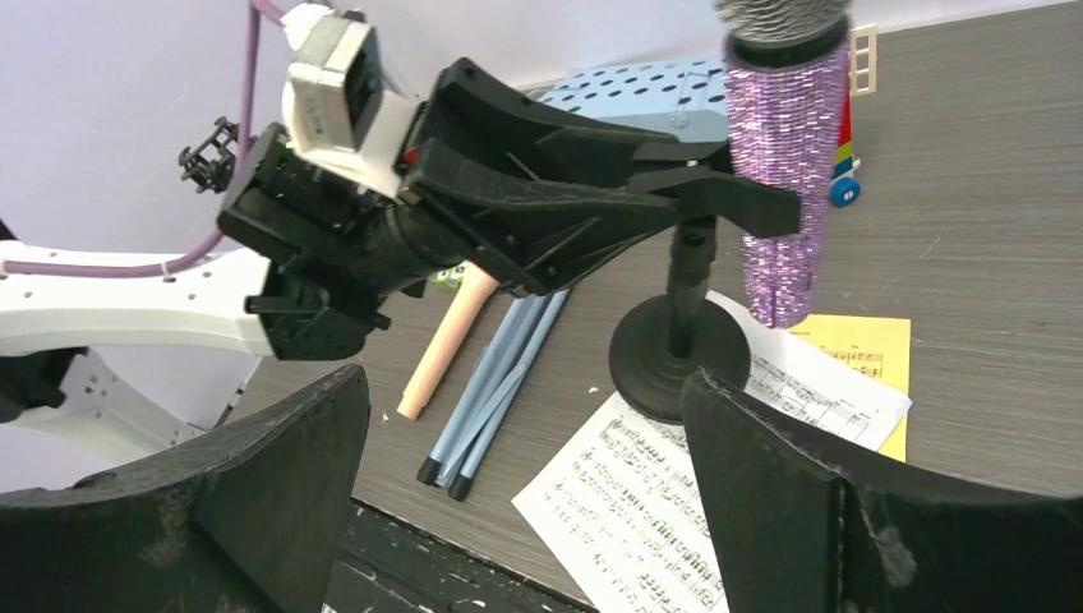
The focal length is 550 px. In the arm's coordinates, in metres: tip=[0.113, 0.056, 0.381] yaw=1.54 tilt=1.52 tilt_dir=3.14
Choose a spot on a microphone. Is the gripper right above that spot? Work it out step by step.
Microphone: at (787, 41)
Spot straight below the gripper: (749, 596)
Offset right in the picture ~ 0.096 m
Offset up in the picture ~ 0.114 m
Picture right, in the arm's axes = (cos(yaw), sin(yaw)) = (cos(1.54), sin(1.54)) = (0.031, 1.000)
Picture up, in the arm's axes = (-sin(yaw), cos(yaw)) = (-1.000, 0.031)
Move = offset right * picture right + offset up * picture up = 0.096 * (0.031, 1.000) + 0.114 * (-1.000, 0.031) = (-0.111, 0.100) m
Goal = tip + move = (0.113, 0.056) + (-0.111, 0.100) = (0.002, 0.156) m
Distance to move = sqrt((-0.111)**2 + 0.100**2) = 0.149 m
Lined up (within 0.02 m)? 0.149 >= 0.02, so no
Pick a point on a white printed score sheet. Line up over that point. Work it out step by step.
White printed score sheet: at (611, 507)
Spot straight below the gripper: (749, 596)
Offset right in the picture ~ -0.105 m
Offset up in the picture ~ 0.081 m
Picture right, in the arm's axes = (cos(yaw), sin(yaw)) = (cos(1.54), sin(1.54)) = (0.031, 1.000)
Picture up, in the arm's axes = (-sin(yaw), cos(yaw)) = (-1.000, 0.031)
Move = offset right * picture right + offset up * picture up = -0.105 * (0.031, 1.000) + 0.081 * (-1.000, 0.031) = (-0.084, -0.102) m
Goal = tip + move = (0.113, 0.056) + (-0.084, -0.102) = (0.029, -0.046) m
Distance to move = sqrt((-0.084)**2 + (-0.102)**2) = 0.132 m
Lined up before the move (within 0.02 m)? 0.132 >= 0.02, so no
